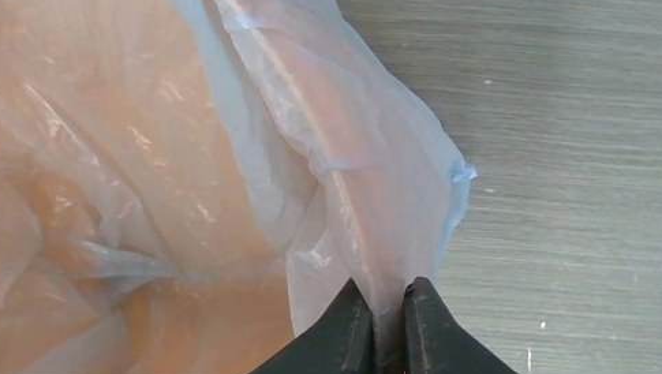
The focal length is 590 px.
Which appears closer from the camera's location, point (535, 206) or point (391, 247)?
point (391, 247)

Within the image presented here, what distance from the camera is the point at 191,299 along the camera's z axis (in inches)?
14.10

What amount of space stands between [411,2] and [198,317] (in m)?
0.222

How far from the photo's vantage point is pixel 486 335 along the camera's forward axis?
0.360 metres

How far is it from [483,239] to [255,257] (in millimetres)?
136

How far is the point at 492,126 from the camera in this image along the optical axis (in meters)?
0.343

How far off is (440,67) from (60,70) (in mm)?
196

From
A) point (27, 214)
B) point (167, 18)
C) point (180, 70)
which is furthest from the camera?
point (27, 214)

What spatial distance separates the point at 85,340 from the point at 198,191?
3.91 inches

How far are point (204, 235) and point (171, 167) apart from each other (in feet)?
0.155

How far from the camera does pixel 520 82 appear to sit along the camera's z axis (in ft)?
1.105

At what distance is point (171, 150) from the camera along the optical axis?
11.99 inches

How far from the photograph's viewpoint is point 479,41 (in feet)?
1.110

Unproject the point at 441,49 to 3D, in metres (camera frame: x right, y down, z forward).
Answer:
(0.065, -0.080, 0.343)

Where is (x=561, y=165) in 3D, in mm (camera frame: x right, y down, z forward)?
(137, -13, 338)

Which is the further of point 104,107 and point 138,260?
point 138,260

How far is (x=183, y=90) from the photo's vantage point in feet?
0.895

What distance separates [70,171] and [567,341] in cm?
30.0

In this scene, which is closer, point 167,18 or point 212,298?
point 167,18

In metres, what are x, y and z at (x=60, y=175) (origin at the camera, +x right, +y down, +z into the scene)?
(-0.137, -0.005, 0.318)

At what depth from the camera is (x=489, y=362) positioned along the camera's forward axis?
0.284 feet

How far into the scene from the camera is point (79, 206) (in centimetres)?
33.0

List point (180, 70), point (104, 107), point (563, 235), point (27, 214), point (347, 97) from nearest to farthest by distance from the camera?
point (347, 97), point (180, 70), point (104, 107), point (27, 214), point (563, 235)
